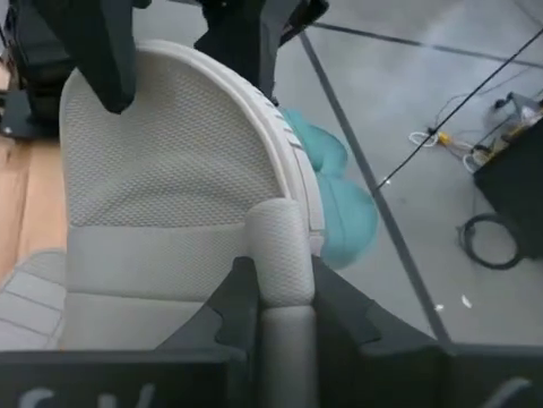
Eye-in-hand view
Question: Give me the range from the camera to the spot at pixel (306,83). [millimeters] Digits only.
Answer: 2370

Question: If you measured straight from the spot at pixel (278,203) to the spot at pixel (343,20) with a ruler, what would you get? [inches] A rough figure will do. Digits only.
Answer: 133

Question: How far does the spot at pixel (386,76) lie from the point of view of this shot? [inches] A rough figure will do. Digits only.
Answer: 109

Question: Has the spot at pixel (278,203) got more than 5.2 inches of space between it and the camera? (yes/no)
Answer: No

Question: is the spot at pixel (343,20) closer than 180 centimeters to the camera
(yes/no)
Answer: No

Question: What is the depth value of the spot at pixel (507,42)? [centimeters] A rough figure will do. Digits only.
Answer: 396

